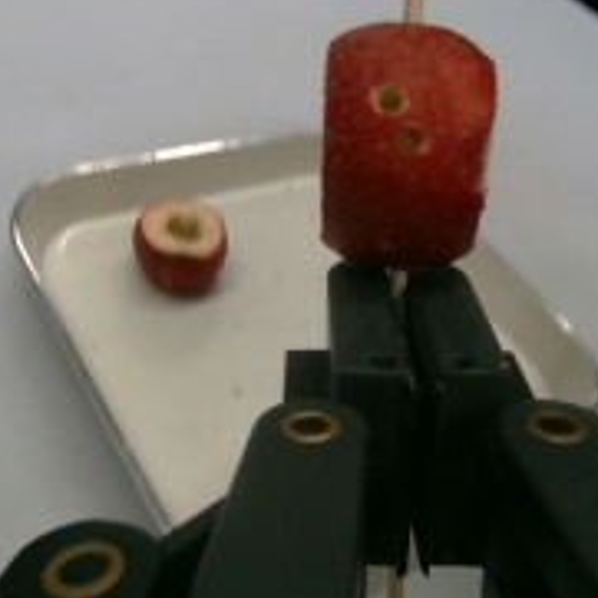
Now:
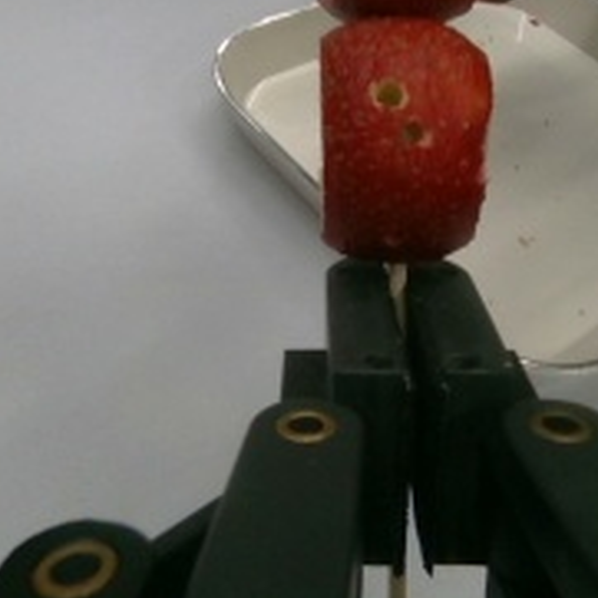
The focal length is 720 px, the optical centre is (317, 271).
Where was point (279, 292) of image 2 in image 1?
[14, 455]
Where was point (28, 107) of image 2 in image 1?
out of view
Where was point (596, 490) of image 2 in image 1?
on the gripper
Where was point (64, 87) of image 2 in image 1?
out of view
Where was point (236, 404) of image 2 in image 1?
out of view
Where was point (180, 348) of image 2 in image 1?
out of view
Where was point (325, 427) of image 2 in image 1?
on the gripper
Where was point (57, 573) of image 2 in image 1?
on the gripper
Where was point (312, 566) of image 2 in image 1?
on the gripper
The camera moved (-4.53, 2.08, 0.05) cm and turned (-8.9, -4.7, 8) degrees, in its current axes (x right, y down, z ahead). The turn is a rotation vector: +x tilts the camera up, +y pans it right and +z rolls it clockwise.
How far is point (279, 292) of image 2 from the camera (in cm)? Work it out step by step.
Match in image 1: (14, 455)
Lens distortion: small
Corrected for the turn = (14, 455) rotated by (8.9, 4.7, -8) degrees = (108, 370)
Disparity in x = 108 - 279 = -171 px
Pixels from centre = 108 - 317 = -209 px
Depth = (focal length × move right - pixels from centre × move ahead) / disparity = (720 × (-4.53) - (-209) × 0.05) / (-171) = (-3261.6 - (-10.45)) / (-171) = -3251.15 / (-171) = 19.0 cm
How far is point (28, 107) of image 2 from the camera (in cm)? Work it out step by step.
Match in image 1: out of view, so can't triangulate
Estimated depth ≈ 22.4 cm
